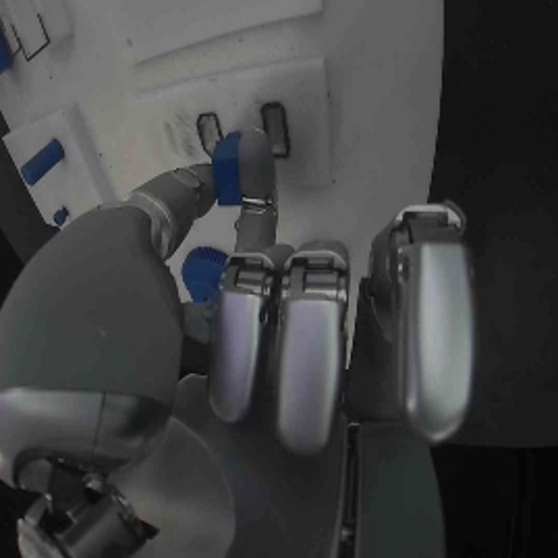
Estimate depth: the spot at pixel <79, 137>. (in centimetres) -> 17.1 cm
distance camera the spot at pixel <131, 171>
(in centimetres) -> 19.0 cm
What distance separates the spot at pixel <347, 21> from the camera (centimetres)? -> 9.7 cm
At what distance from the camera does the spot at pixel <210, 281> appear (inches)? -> 8.6 in
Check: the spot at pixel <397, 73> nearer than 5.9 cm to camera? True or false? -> false
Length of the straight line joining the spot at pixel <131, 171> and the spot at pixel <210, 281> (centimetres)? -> 9.4 cm
